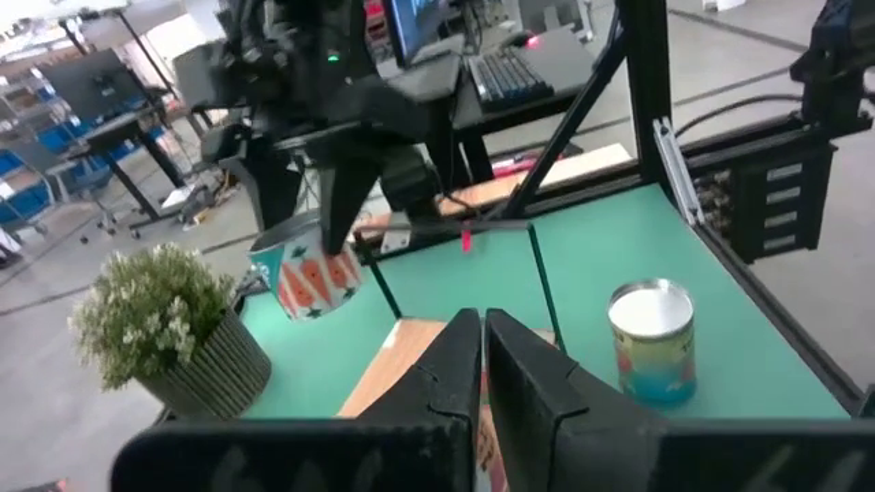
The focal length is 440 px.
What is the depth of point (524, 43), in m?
1.32
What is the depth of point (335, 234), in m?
0.29
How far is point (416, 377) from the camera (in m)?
0.07
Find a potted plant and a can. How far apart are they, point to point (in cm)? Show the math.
Potted plant: at (162, 335), depth ~ 47.7 cm
Can: at (651, 302), depth ~ 36.9 cm
Difference in the image plane ~ 48.2 cm
Depth difference = 47.7 - 36.9 = 10.8 cm
Total distance = sqrt(difference in the image plane**2 + depth difference**2) = sqrt(48.2**2 + 10.8**2) = 49.4 cm
